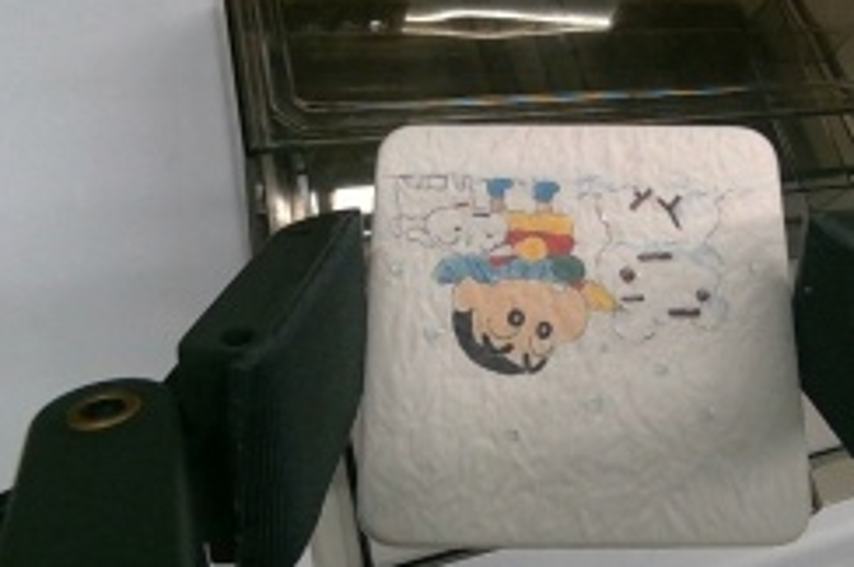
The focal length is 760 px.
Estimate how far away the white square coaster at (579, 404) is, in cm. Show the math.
Physical size ~ 5.4 cm
Opposite edges: (369, 336), (789, 336)
Size in pixels = 789 - 369 = 420 px
Depth = focal length * physical size / size in pixels = 760 * 5.4 / 420 = 9.8 cm
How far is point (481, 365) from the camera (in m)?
0.096
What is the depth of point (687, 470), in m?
0.094
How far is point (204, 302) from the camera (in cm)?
23.0
